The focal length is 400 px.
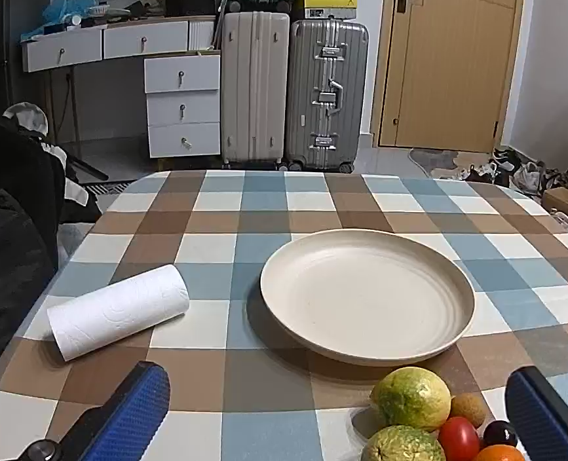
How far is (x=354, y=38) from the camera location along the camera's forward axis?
1.95 meters

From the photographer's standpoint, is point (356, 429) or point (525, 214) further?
point (525, 214)

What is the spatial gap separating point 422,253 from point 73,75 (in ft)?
7.99

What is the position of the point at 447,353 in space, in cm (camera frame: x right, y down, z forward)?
(15.8, 12.1, 35.9)

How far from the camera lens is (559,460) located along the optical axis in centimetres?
6.3

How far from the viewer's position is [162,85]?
1999mm

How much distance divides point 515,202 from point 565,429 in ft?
2.55

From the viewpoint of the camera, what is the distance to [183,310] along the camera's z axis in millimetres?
391

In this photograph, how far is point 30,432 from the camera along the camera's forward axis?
0.851 feet

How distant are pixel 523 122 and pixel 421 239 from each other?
9.167ft

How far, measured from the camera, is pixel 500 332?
0.38m

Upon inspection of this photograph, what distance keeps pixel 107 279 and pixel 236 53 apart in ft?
5.88

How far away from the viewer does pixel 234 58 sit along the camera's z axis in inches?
77.71

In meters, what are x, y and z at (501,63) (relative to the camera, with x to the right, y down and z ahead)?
(1.614, -1.315, 2.568)

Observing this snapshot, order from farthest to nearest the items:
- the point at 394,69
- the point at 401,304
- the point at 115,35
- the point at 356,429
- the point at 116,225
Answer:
the point at 394,69 → the point at 115,35 → the point at 116,225 → the point at 401,304 → the point at 356,429

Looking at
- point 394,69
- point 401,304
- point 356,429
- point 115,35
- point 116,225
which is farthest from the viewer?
point 394,69

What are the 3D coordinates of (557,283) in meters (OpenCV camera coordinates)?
(0.378, 0.071, 0.465)

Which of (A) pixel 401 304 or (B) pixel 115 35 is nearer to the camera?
(A) pixel 401 304

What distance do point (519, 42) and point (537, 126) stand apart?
27.69 inches

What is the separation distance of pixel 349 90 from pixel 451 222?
1.66 meters

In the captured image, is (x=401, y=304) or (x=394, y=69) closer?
(x=401, y=304)

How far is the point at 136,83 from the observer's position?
2264mm

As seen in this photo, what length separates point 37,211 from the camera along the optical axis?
0.72 m
